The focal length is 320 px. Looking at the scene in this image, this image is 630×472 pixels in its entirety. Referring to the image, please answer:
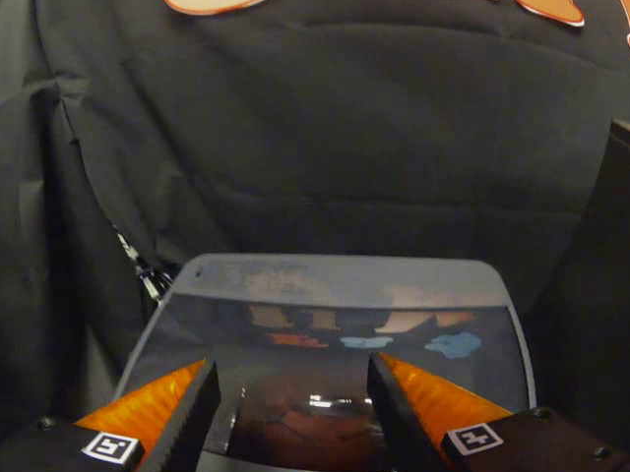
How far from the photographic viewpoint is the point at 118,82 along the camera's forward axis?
0.493 meters

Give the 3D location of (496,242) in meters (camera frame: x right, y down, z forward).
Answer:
(0.399, 0.017, 0.613)

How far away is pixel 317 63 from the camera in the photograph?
0.450 meters

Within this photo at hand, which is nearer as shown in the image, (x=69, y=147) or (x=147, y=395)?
(x=147, y=395)

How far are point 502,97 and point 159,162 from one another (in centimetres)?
71.0

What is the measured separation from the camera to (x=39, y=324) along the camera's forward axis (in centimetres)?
48.7

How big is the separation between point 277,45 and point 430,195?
41.7cm

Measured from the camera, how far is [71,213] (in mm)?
559

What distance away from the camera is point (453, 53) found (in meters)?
0.392

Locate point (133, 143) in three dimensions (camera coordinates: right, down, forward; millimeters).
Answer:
(-395, -236, 586)

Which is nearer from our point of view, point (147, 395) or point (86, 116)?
point (147, 395)

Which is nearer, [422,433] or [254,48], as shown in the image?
[422,433]

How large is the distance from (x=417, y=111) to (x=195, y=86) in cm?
41.0

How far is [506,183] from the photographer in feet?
1.720

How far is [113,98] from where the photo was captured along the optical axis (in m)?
0.507

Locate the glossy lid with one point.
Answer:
(341, 344)

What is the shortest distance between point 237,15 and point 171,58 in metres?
0.166

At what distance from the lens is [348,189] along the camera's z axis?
60.4 cm
